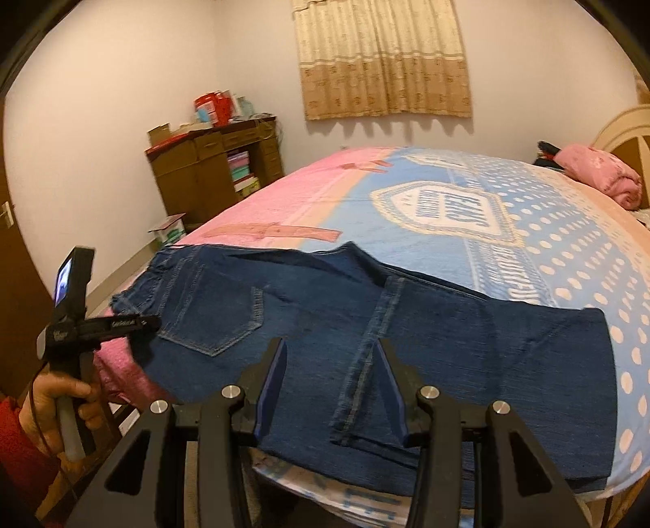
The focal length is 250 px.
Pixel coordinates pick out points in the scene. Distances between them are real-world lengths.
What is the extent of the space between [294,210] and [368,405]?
0.40 metres

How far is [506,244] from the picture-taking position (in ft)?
1.17

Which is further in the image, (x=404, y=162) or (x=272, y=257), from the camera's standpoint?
(x=404, y=162)

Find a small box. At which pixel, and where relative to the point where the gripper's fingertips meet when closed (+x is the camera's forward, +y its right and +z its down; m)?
(170, 229), offset (1.355, -1.124, -0.379)

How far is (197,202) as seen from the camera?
1509 millimetres

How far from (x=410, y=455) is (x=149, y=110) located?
231.9cm

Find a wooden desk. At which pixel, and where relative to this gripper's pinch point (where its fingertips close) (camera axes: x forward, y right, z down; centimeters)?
[211, 171], offset (133.4, -80.9, -76.6)

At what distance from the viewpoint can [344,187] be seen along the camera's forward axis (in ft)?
1.93

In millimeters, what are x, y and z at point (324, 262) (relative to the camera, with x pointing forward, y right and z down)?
(291, -6, -17)

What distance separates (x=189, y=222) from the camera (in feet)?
5.40

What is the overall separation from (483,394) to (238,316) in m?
0.24

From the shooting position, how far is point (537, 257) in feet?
1.03

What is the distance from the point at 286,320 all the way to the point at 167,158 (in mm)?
1797

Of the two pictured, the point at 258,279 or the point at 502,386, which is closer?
the point at 502,386

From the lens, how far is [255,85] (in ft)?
6.07

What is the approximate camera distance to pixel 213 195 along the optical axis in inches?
60.62

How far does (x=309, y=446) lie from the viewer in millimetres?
158

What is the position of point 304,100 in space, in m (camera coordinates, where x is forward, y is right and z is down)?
(1.819, -0.232, -1.585)

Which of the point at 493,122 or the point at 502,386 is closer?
the point at 502,386
